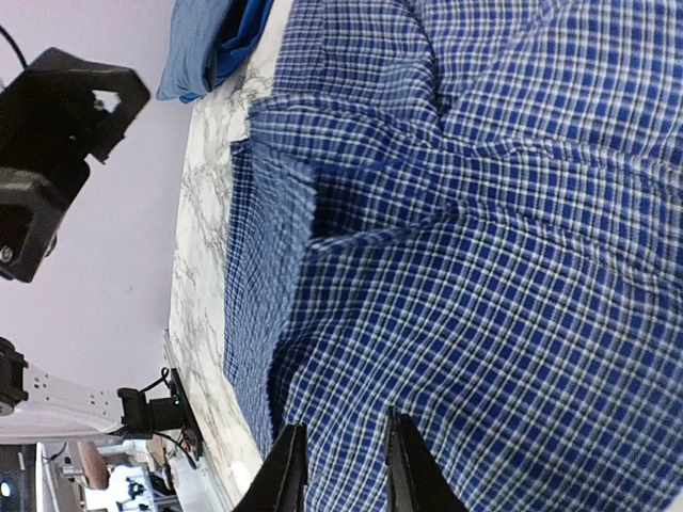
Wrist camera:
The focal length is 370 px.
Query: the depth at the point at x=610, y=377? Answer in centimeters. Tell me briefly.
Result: It's about 8 centimetres away.
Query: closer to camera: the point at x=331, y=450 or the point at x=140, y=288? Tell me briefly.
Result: It looks like the point at x=331, y=450 is nearer.
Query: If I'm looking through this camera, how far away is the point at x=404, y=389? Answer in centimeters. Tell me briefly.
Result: Estimated at 12 centimetres.
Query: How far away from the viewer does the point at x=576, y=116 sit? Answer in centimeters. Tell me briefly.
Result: Close to 9 centimetres.
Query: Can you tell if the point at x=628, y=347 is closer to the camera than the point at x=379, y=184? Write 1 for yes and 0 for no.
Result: 1
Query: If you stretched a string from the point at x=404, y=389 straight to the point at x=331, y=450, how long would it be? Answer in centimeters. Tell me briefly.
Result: Around 4 centimetres.
